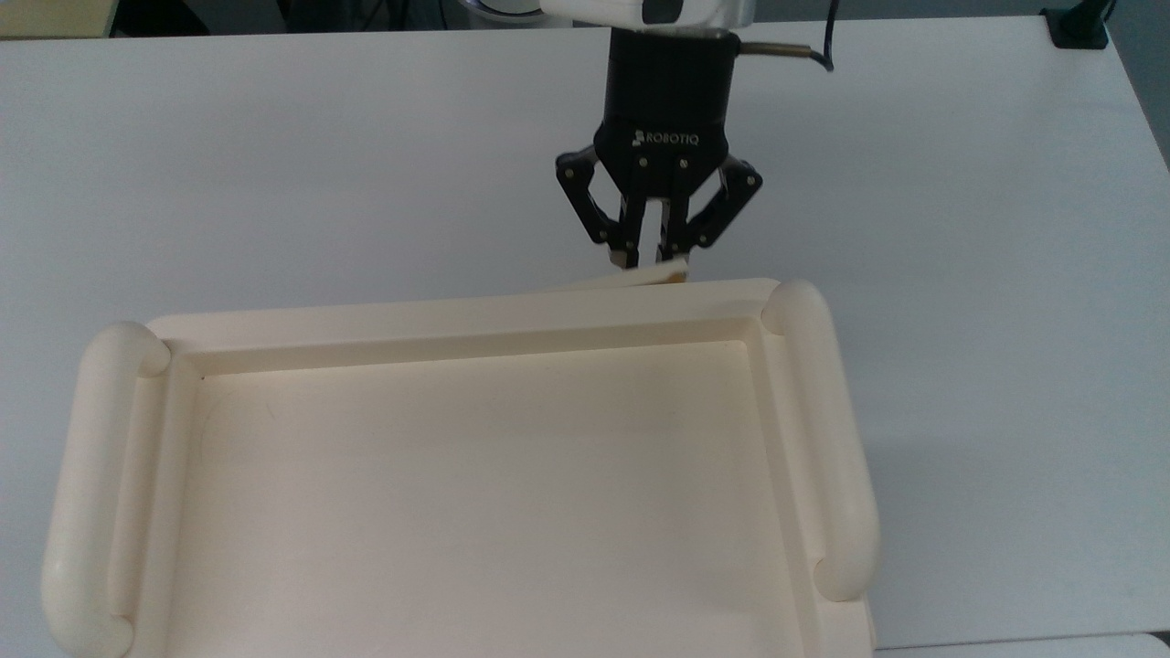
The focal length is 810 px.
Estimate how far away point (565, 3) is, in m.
0.42
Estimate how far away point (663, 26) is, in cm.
45.0
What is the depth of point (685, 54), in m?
0.45
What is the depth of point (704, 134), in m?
0.50
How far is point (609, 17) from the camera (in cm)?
40.5
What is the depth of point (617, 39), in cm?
46.6
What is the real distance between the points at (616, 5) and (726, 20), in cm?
7.6
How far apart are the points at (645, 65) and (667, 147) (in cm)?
6.0
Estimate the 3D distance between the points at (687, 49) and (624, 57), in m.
0.04
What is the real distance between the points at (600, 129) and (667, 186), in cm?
5.6
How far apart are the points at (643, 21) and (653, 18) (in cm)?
0.6
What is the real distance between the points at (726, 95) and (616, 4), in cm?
10.8
